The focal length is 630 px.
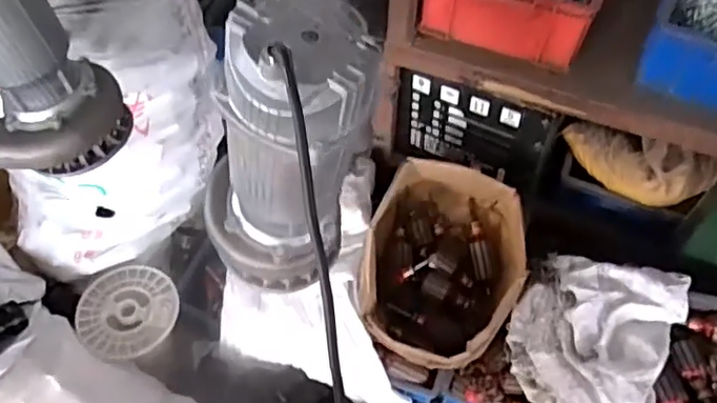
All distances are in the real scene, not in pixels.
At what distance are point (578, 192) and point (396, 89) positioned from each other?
0.443m

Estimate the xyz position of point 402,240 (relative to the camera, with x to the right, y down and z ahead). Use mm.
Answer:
(95, 85, 1380)

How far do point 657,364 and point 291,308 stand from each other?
696 mm

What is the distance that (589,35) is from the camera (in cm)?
110.8

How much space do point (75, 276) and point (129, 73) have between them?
1.688 feet

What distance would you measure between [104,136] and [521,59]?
0.728 meters

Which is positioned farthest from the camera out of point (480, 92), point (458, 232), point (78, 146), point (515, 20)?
point (458, 232)

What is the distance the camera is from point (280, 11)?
509 mm

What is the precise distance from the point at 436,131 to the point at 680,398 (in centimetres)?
69.9

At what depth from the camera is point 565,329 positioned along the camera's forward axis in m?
1.198

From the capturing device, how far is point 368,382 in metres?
1.369

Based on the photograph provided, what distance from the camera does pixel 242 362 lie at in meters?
1.363

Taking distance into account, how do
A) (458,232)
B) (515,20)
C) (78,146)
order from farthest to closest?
(458,232)
(515,20)
(78,146)

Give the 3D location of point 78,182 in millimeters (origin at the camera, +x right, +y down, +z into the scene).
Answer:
(-516, -35, 1168)

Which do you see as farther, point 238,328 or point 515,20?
point 238,328

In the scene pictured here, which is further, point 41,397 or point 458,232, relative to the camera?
point 458,232

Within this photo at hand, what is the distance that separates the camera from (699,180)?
125.3 centimetres

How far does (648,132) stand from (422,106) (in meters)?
0.454

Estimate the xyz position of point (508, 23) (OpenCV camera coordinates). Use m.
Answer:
(0.262, -0.311, 1.107)

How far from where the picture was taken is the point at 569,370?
45.07 inches

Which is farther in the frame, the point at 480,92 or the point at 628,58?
the point at 480,92

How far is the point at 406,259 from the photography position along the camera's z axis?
1335mm

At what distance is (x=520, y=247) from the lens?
48.02 inches
